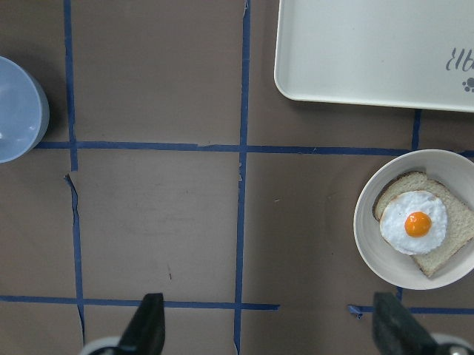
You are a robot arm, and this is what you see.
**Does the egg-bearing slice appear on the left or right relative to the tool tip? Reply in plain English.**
The egg-bearing slice lies to the gripper's right.

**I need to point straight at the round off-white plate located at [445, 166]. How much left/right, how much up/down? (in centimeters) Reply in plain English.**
For the TCP to aim directly at the round off-white plate located at [445, 166], the required in-plane correction is 26.9 cm right and 3.9 cm up.

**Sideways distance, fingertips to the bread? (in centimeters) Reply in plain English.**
The left/right gap between the gripper fingers and the bread measures 29.3 cm right.

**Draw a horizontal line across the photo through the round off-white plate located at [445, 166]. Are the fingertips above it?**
No.

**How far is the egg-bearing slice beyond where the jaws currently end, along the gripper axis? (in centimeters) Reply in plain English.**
Projected onto the approach axis, the distance from the fingertips to the egg-bearing slice comes to 30.4 cm.

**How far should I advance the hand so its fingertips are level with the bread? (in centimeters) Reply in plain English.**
In the pointing direction, the distance still to close between the jaws and the bread is 31.5 cm.

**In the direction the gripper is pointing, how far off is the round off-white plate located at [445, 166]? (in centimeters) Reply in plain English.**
For the fingertips to be even with the round off-white plate located at [445, 166], the arm must advance 32.1 cm.

